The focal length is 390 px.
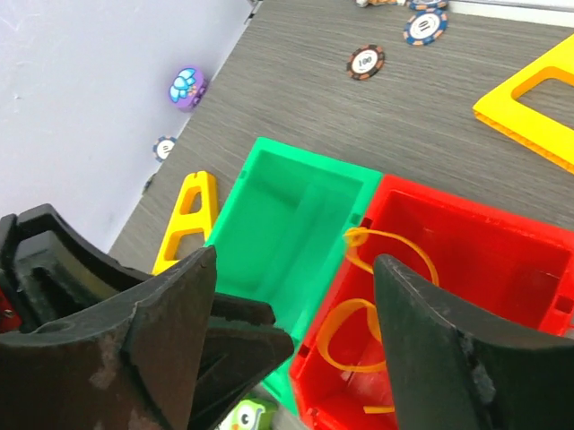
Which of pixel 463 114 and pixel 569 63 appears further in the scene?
pixel 463 114

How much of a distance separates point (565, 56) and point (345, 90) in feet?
0.61

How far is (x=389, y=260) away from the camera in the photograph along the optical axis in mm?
133

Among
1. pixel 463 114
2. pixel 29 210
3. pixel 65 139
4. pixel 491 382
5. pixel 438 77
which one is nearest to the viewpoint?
pixel 491 382

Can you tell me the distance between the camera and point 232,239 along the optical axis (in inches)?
12.88

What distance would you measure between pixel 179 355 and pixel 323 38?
1.337ft

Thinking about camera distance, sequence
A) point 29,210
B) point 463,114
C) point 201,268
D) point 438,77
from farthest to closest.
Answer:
point 438,77, point 463,114, point 29,210, point 201,268

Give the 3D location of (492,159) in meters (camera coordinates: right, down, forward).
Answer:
(0.157, -0.042, 0.289)

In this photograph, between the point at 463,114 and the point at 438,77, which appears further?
the point at 438,77

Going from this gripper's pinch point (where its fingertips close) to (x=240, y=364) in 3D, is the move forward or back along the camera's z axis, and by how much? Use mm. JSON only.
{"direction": "forward", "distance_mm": 26}

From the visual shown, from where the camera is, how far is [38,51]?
443 millimetres

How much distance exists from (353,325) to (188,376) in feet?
0.56

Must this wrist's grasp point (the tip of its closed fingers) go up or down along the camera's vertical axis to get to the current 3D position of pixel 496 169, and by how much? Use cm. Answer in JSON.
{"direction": "up", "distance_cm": 5.1}

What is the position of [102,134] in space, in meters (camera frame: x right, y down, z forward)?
(-0.248, -0.108, 0.530)

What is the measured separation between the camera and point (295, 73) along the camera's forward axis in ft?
1.44

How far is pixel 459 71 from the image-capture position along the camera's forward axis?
1.076 feet

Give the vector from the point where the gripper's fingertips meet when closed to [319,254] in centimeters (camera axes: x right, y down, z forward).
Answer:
(2.7, 1.8, 19.6)

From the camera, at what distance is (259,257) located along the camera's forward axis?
0.36 meters

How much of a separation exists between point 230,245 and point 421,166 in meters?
0.17

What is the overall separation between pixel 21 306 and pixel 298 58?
0.40 m

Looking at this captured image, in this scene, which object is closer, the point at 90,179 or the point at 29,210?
the point at 29,210

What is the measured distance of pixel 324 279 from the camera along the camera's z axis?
0.25 meters

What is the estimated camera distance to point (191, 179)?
458 mm

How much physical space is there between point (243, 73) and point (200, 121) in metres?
0.08

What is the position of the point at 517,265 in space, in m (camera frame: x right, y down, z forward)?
(0.155, 0.034, 0.253)

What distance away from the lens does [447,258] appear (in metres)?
0.28

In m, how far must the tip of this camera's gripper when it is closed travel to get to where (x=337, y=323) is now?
0.12
